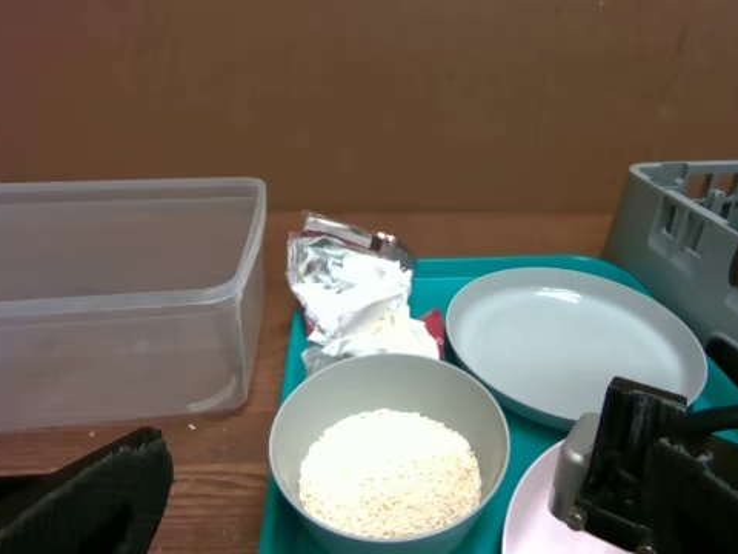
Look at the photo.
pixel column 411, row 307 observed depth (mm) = 428
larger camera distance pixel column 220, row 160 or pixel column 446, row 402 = pixel column 220, row 160
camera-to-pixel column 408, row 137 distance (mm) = 582
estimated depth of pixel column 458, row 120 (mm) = 570
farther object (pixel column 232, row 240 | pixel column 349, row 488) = pixel column 232, row 240
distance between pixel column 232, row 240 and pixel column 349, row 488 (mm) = 248
